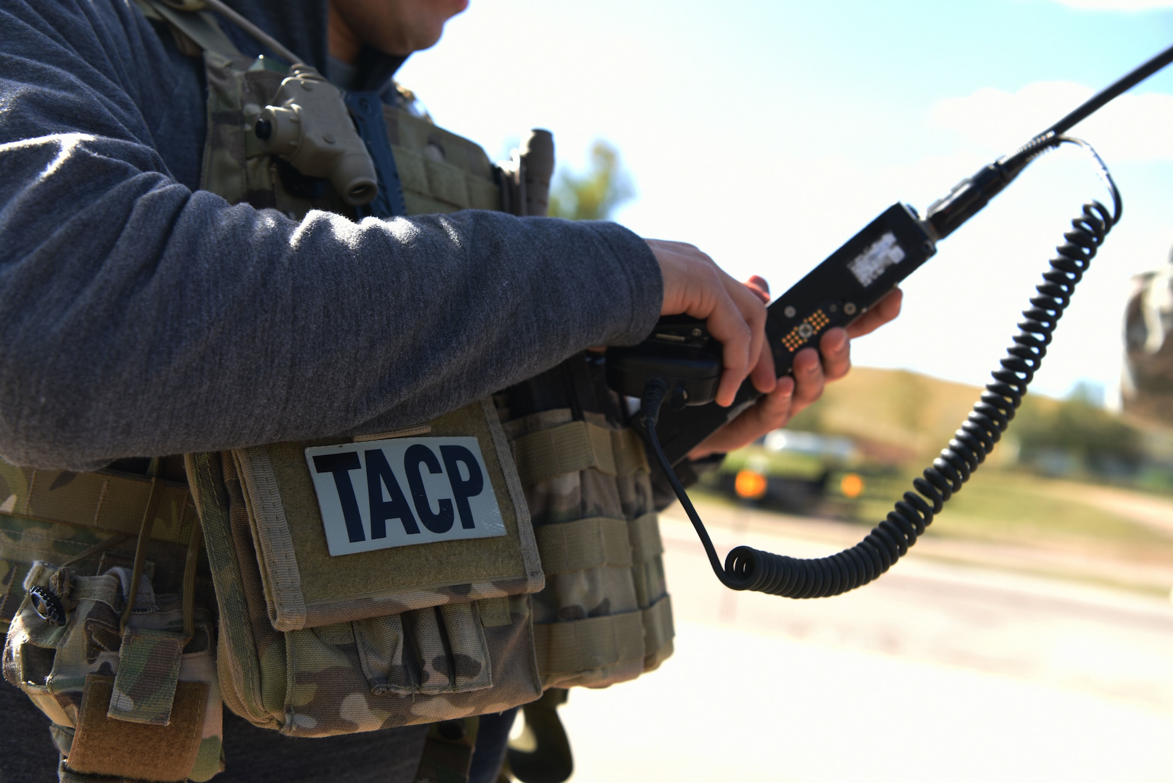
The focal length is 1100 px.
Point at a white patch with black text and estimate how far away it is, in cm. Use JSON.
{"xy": [403, 492], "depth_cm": 66.2}
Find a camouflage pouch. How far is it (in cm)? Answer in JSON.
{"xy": [370, 578], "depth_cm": 63.7}
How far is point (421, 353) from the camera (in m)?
0.590
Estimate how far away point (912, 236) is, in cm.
89.2
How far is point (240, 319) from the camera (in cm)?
54.7
